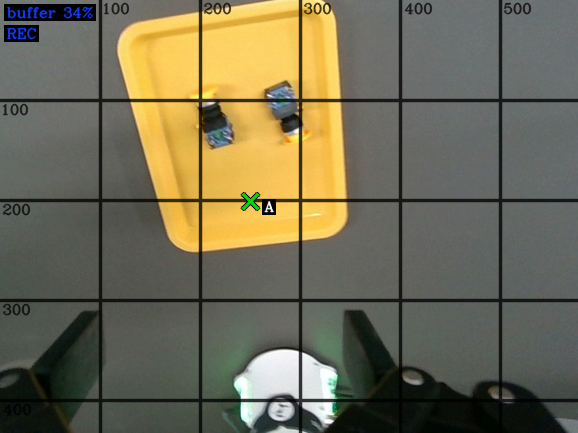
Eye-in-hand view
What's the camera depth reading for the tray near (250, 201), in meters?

about 0.616 metres

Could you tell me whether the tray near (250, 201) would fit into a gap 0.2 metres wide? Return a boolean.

false

